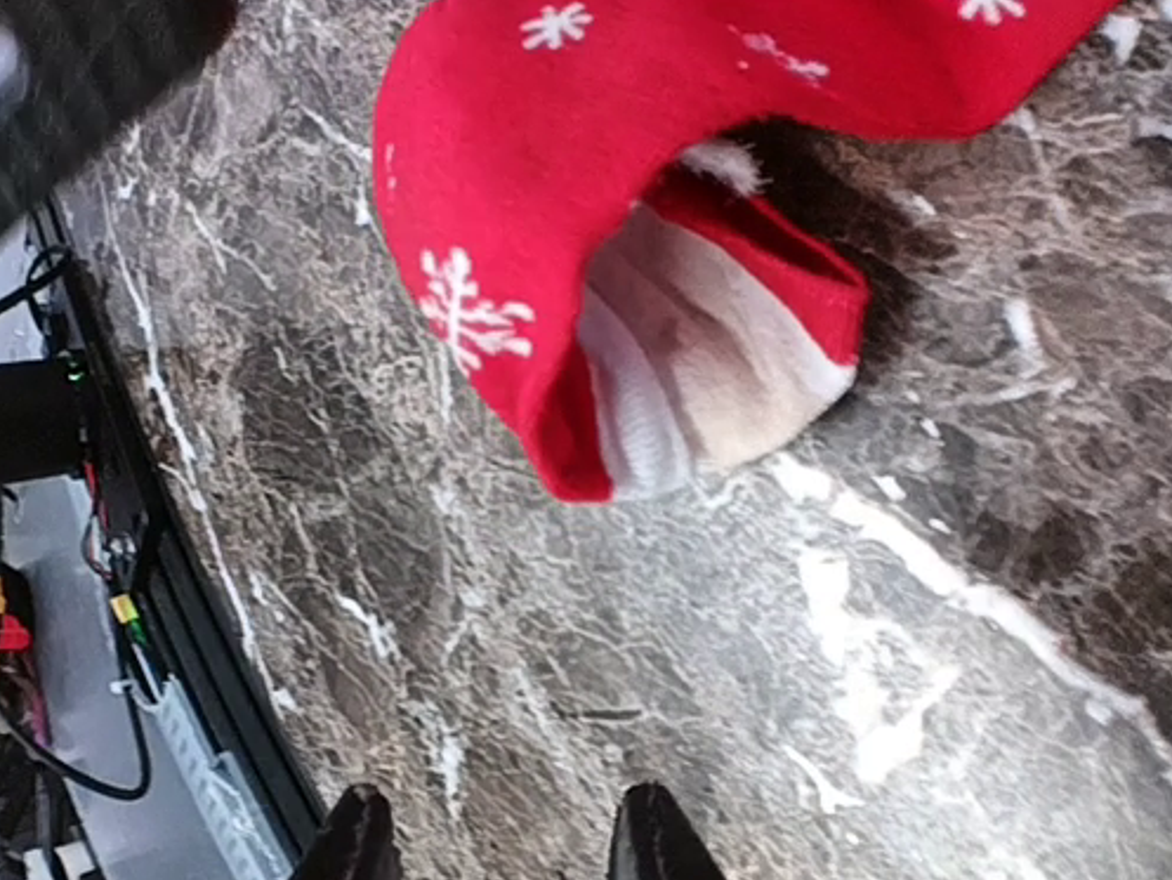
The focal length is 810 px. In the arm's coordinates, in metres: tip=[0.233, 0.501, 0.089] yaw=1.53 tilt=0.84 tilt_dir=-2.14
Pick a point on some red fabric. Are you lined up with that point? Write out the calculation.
Red fabric: at (515, 152)
Where the gripper would land if it went straight down: (819, 643)
Offset right in the image ~ -0.021 m
Offset up in the image ~ 0.074 m
Image right, in the arm's axes = (cos(yaw), sin(yaw)) = (cos(1.53), sin(1.53)) = (0.041, 0.999)
Image up, in the arm's axes = (-sin(yaw), cos(yaw)) = (-0.999, 0.041)
Move = offset right * image right + offset up * image up = -0.021 * (0.041, 0.999) + 0.074 * (-0.999, 0.041) = (-0.075, -0.018) m
Goal = tip + move = (0.233, 0.501) + (-0.075, -0.018) = (0.158, 0.483) m
Length of the move = sqrt((-0.075)**2 + (-0.018)**2) = 0.077 m
Lined up (within 0.02 m)? 0.077 >= 0.02, so no
